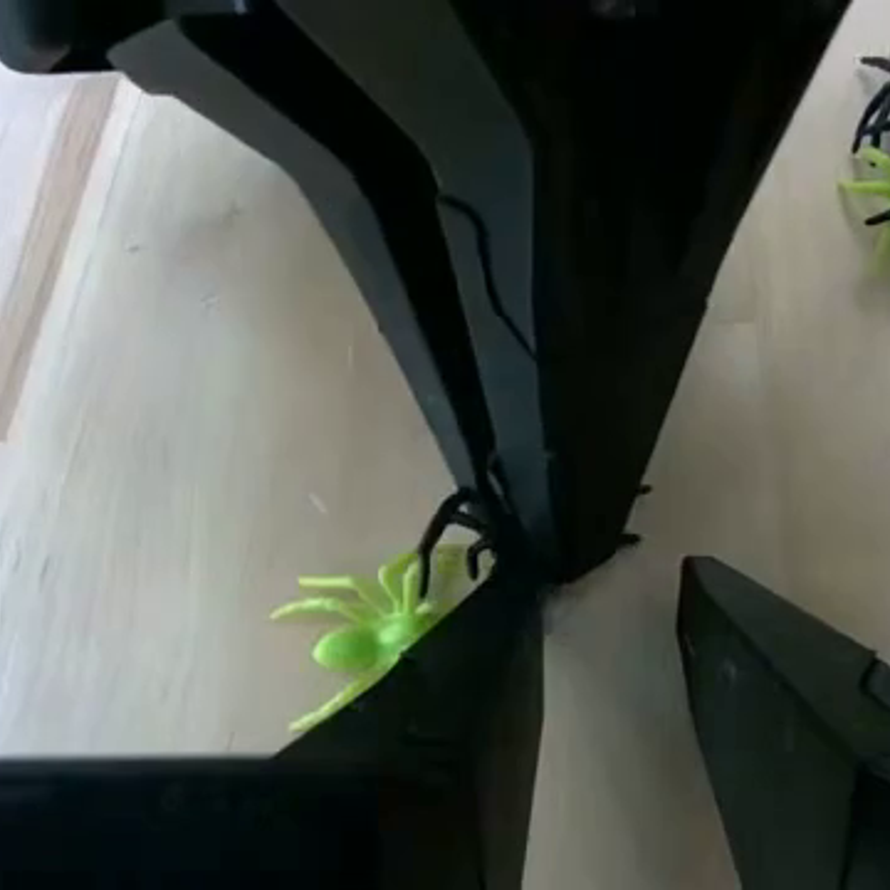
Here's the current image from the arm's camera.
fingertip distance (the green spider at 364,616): 37 millimetres
